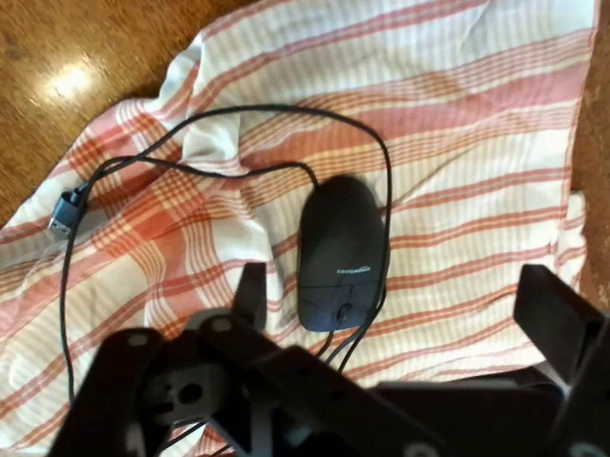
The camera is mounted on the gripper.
Tell me how far it is between the buttons at (316, 308) and the cloth at (477, 221). In centimeters, please. Reply in plain English.
Close to 12.6 cm.

depth of the surface at (10, 212)
In centimeters, please. Reply in plain English.
26.6 cm from the camera.

The surface at (429, 37) vs the cloth at (477, 221), which is nearer the lens? Reply in plain English.
The surface at (429, 37) is closer.

The buttons at (316, 308) is how far from the camera (centimeters)? Reply in plain English.
Depth: 30.0 cm.

Would you say the mouse at (341, 247) lies more than 42 cm from where the camera is?
No

Let me know whether the surface at (537, 303) is farther from the camera than 30 cm.
No

The surface at (22, 179) is how far from the camera (centimeters)? Reply in plain English.
Around 25.9 cm.

How much depth separates the surface at (96, 368) from the surface at (477, 353) (centimeters)? Reply in plain English.
by 26.4 cm

